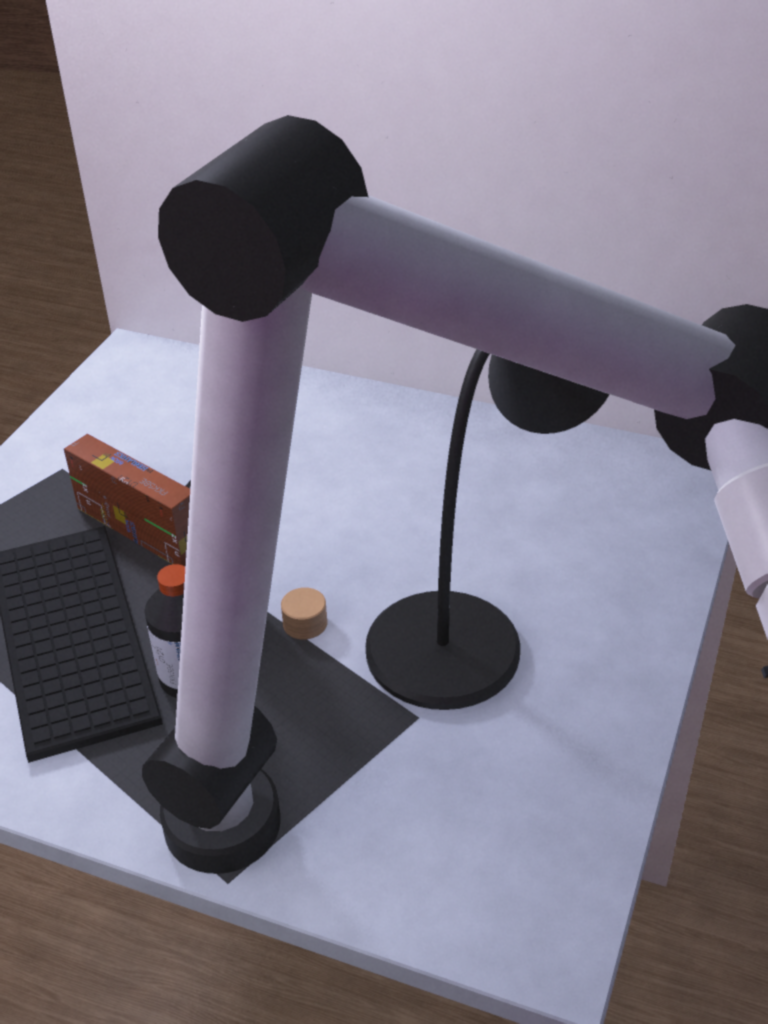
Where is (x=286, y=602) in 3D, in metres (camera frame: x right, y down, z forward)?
(-0.101, 0.094, 1.299)

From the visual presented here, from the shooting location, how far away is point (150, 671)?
1.274 meters

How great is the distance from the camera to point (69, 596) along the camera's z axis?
1335 millimetres

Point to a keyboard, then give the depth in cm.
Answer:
[72,645], 128.5 cm

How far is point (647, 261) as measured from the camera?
140.5 cm

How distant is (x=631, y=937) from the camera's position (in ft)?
6.723

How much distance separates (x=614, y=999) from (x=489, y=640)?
0.978 m

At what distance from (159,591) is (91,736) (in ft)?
0.505

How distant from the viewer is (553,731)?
1.204 m

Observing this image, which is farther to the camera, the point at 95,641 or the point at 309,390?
the point at 309,390

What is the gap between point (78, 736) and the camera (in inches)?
47.04

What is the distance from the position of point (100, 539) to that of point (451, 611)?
409mm

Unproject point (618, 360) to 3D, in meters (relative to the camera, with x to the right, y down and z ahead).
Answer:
(0.143, -0.092, 0.764)

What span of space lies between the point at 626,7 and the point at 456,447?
0.491m

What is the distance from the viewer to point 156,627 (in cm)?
118.6

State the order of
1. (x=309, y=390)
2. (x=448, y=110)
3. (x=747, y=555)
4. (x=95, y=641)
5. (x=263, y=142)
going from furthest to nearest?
(x=309, y=390) → (x=448, y=110) → (x=95, y=641) → (x=747, y=555) → (x=263, y=142)

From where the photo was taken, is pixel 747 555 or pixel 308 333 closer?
pixel 747 555

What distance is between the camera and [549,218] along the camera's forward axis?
4.644 feet
